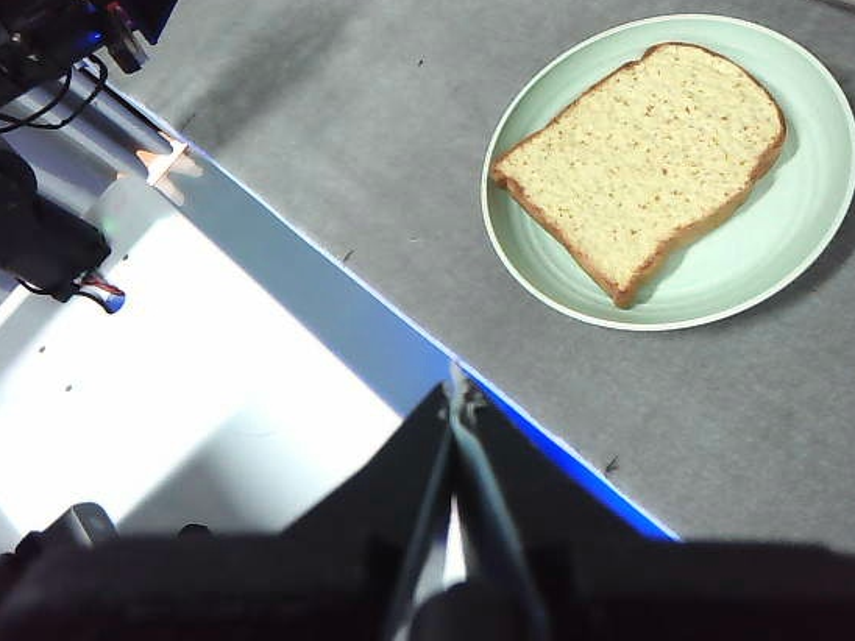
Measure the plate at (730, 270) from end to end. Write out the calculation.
True size ≈ 19.5 cm
Edges: (499, 258), (839, 88)
Size in pixels = √((839 - 499)² + (258 - 88)²) = 380 px
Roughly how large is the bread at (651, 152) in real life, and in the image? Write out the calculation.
True size ≈ 13.8 cm
Edges: (557, 238), (743, 70)
Size in pixels = √((743 - 557)² + (238 - 70)²) = 251 px
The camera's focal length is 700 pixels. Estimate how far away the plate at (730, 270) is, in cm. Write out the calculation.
Distance from the camera = focal length · true size / size in pixels = 700 · 19.5 / 380 = 35.9 cm
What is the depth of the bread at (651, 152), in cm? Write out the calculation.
Distance from the camera = focal length · true size / size in pixels = 700 · 13.8 / 251 = 38.5 cm
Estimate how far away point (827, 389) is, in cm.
33.1
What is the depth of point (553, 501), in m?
0.087
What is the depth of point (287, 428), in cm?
43.5
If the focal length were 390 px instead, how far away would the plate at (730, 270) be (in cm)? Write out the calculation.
Distance from the camera = focal length · true size / size in pixels = 390 · 19.5 / 380 = 20.0 cm
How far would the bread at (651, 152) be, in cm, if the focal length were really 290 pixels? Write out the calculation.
Distance from the camera = focal length · true size / size in pixels = 290 · 13.8 / 251 = 15.9 cm
